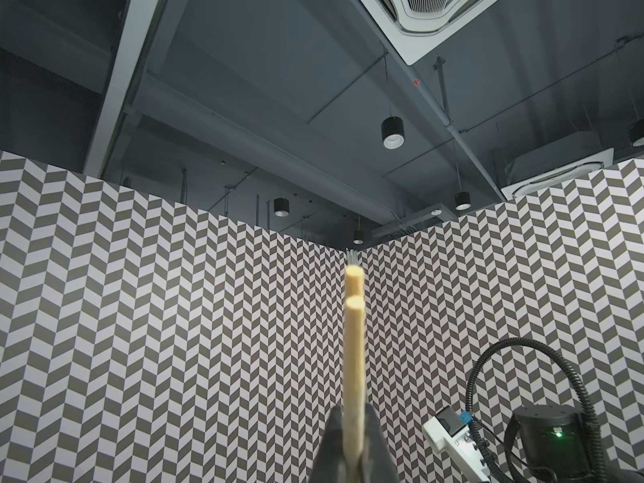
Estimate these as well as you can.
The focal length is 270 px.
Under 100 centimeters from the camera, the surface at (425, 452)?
Yes.

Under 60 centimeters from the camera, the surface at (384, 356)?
No.

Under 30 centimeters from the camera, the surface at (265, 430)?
No.

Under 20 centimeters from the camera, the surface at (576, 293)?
No.

